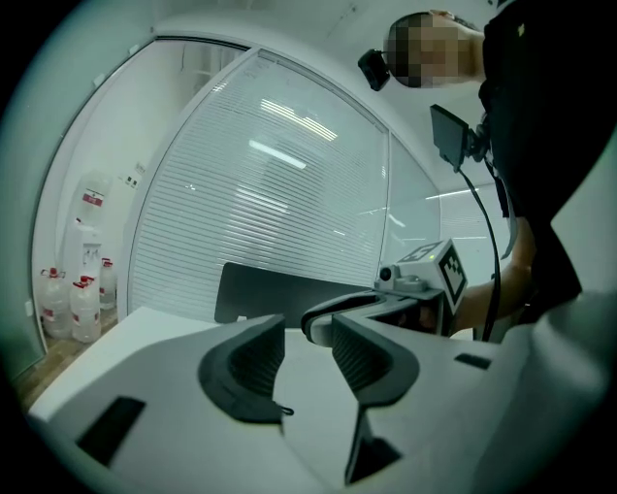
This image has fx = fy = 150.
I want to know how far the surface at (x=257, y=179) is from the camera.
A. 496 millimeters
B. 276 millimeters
A. 496 millimeters
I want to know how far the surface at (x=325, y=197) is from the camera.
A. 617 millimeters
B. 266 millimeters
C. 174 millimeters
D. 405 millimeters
A. 617 millimeters
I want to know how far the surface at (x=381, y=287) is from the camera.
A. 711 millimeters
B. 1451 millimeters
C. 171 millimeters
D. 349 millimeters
C. 171 millimeters
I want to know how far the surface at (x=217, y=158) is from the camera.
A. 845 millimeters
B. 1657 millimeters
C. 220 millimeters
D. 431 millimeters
D. 431 millimeters
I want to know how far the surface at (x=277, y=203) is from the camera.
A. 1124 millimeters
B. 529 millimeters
B. 529 millimeters
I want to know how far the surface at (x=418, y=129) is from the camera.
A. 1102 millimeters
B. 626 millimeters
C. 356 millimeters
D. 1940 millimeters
A. 1102 millimeters
